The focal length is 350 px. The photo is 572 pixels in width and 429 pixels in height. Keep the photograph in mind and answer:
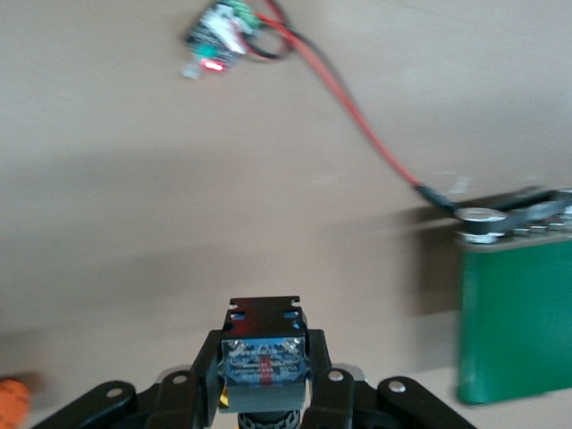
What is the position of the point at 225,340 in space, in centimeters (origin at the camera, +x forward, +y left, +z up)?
(13.4, 2.5, -4.7)

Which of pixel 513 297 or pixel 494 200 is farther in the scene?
pixel 494 200

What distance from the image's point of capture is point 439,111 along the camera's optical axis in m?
0.292

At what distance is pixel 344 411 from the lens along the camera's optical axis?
0.092 meters

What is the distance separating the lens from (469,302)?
277 millimetres

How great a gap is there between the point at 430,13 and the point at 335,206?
16.9cm

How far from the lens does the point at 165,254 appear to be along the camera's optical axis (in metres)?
0.302

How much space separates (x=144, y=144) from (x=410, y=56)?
0.734ft

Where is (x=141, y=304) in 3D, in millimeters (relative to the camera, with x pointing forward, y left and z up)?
(314, 134, -78)

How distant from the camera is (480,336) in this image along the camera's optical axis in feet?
0.937

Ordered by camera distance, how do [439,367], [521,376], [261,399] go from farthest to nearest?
[439,367] → [521,376] → [261,399]

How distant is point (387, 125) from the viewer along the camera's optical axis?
0.290 m

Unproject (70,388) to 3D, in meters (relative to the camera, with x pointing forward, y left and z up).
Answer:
(0.332, 0.212, -0.165)

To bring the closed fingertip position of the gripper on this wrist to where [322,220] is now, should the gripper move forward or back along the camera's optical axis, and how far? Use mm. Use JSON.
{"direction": "forward", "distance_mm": 145}

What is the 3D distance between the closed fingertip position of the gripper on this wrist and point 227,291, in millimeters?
163

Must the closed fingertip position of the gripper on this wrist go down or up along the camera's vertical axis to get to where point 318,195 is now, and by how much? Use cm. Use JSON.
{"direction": "up", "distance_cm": 8.2}

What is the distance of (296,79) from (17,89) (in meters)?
0.206

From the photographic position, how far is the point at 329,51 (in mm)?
268

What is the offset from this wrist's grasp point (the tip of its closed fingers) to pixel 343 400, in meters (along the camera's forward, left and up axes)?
(-0.063, -0.026, 0.009)

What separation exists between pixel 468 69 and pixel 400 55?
6.0 centimetres

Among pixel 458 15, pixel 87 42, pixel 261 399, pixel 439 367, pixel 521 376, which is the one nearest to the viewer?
pixel 261 399

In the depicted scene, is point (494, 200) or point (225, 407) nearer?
point (225, 407)

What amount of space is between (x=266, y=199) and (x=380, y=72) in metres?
0.139

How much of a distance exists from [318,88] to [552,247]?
0.722 ft

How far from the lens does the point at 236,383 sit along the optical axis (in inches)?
5.46

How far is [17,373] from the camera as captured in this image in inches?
12.62

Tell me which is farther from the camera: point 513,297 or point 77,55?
point 513,297
